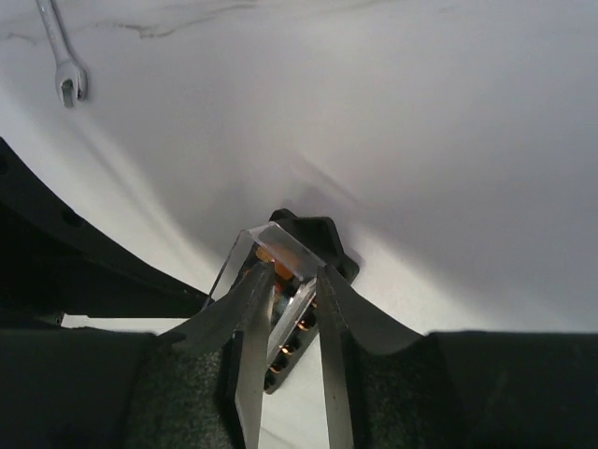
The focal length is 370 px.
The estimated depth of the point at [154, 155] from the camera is 244 mm.
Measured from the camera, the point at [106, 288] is 168 mm away.
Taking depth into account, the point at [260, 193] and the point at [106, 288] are 90 mm apart.
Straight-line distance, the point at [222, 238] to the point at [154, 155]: 77 mm.
